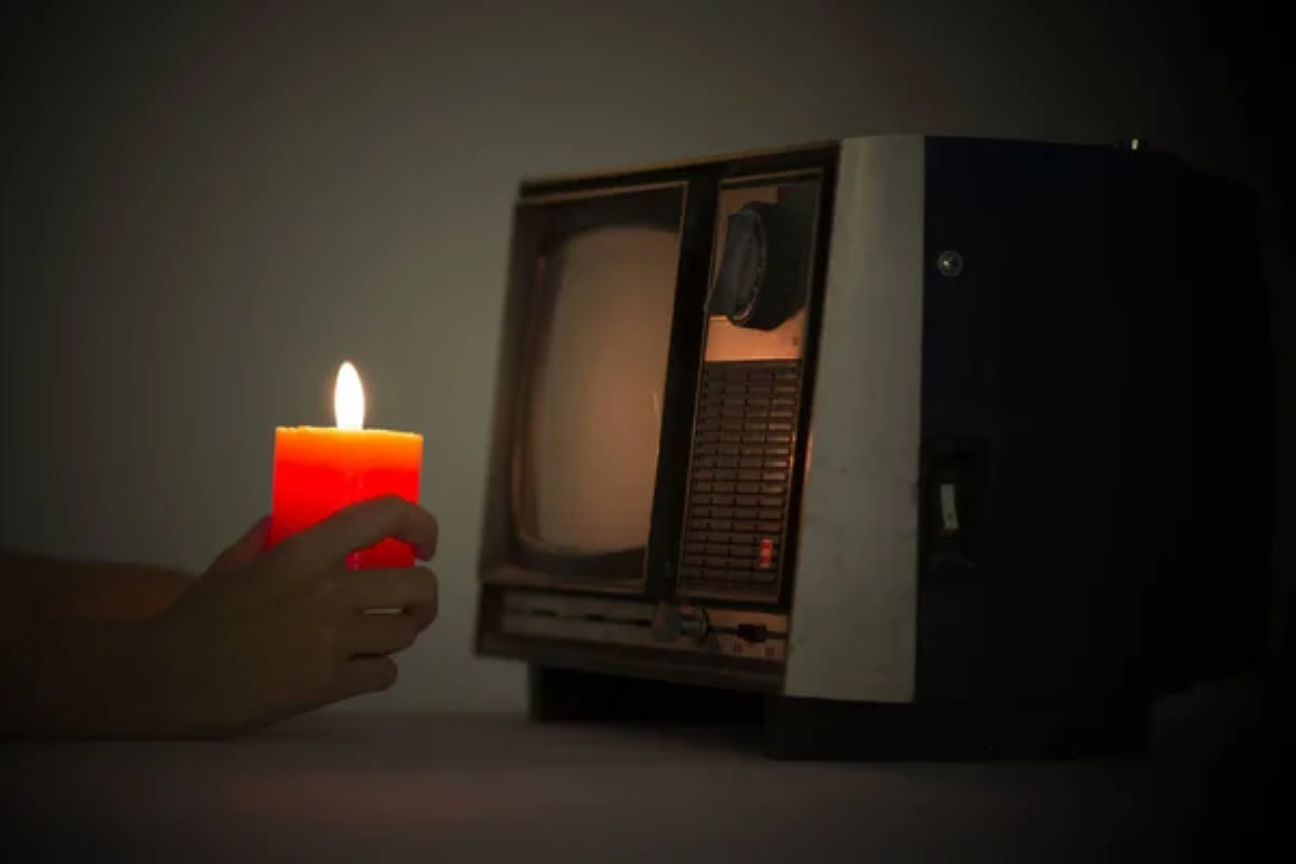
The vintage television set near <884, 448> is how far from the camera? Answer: 138.0cm
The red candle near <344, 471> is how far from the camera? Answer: 135.1cm
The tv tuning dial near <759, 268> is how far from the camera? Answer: 141.3cm
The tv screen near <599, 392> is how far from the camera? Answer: 154.2cm
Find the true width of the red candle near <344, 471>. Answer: 6.6cm
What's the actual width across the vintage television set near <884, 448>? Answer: 37.8cm
